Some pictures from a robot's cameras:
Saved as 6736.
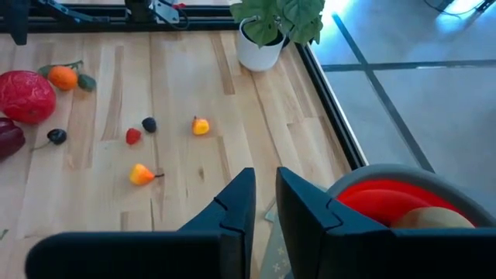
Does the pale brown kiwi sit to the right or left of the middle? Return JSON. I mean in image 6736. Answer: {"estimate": "right"}
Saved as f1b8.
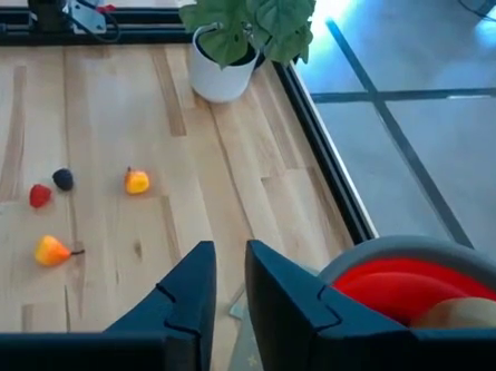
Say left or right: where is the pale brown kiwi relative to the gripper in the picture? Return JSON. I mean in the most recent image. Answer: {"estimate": "right"}
